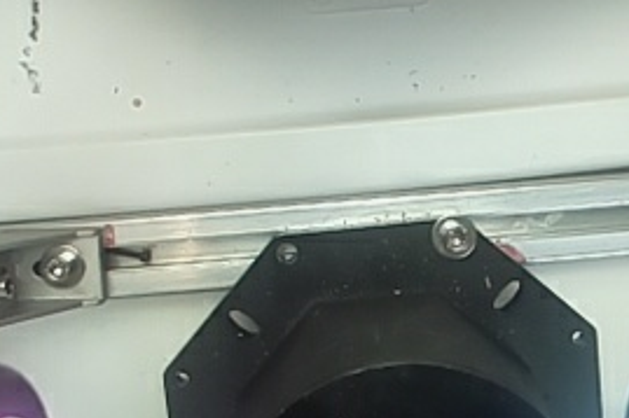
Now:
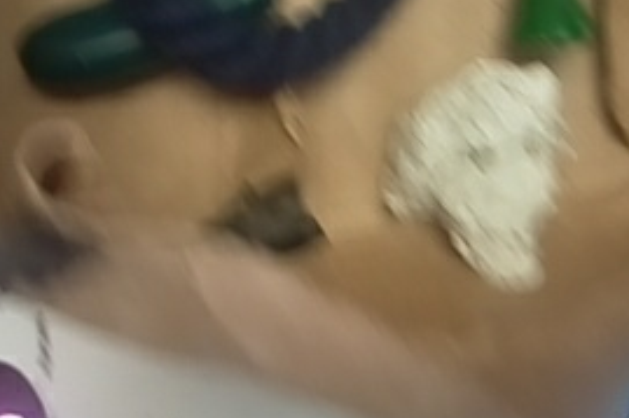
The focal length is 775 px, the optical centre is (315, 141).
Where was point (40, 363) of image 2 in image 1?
[30, 33]
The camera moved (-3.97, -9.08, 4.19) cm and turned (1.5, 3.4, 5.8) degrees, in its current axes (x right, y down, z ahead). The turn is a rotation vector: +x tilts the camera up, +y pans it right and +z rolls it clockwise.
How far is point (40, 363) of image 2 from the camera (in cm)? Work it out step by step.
Same point in image 1: (30, 33)
Lens distortion: small
With the camera's turn undone = (30, 33) rotated by (-1.5, -3.4, -5.8) degrees = (-31, 83)
Disparity in y = 83 - 363 = -280 px
Pixels from centre = 83 - 141 = -58 px
Depth = (focal length * move down - pixels from centre * move ahead) / disparity = (775 * (-9.08) - (-58) * 4.19) / (-280) = (-7037 - (-243.02)) / (-280) = -6793.98 / (-280) = 24.3 cm
